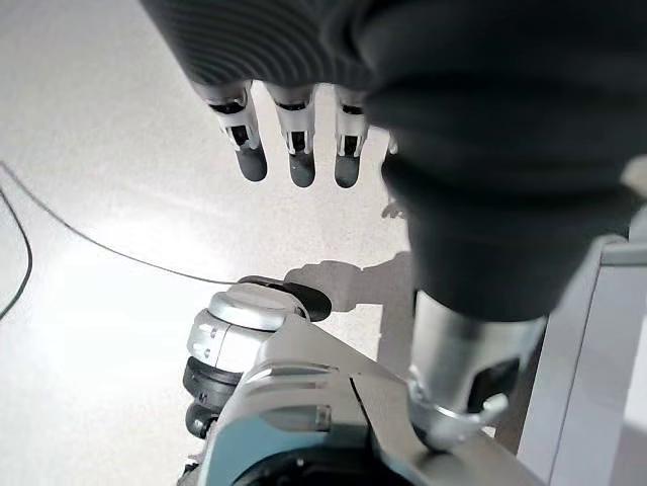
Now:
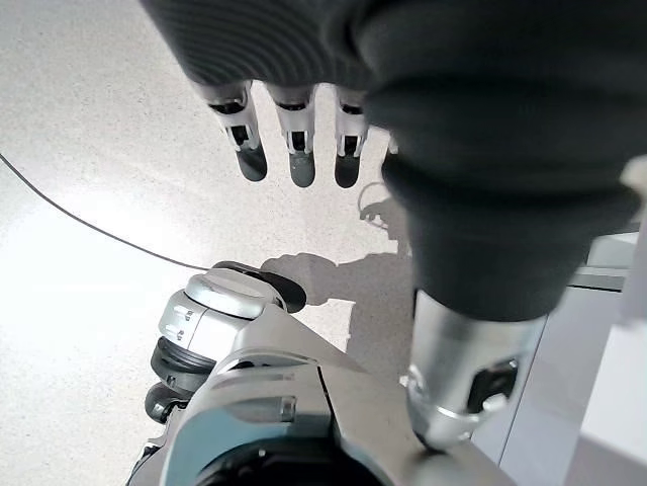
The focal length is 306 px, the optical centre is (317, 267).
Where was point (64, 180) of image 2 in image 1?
[93, 216]
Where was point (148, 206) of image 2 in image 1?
[171, 231]
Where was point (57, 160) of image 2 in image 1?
[85, 198]
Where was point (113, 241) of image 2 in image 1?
[143, 268]
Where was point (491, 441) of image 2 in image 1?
[542, 435]
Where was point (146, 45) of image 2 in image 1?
[154, 80]
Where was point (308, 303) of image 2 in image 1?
[334, 310]
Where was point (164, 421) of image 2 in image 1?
[204, 437]
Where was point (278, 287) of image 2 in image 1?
[301, 296]
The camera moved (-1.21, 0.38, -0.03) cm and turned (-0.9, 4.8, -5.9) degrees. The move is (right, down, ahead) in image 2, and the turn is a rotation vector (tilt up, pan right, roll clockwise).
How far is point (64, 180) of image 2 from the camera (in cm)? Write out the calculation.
Same point in image 1: (93, 216)
Lens distortion: small
With the camera's turn undone = (93, 216) rotated by (0.9, -4.8, 5.9) degrees = (57, 182)
Disparity in x = 57 − 64 = -7 px, too small to triangulate
Depth by eye ≈ 58.9 cm
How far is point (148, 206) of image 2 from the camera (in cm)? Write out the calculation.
Same point in image 1: (171, 231)
Lens distortion: small
With the camera's turn undone = (171, 231) rotated by (0.9, -4.8, 5.9) degrees = (143, 208)
Disparity in x = 143 − 148 = -5 px, too small to triangulate
Depth by eye ≈ 62.0 cm
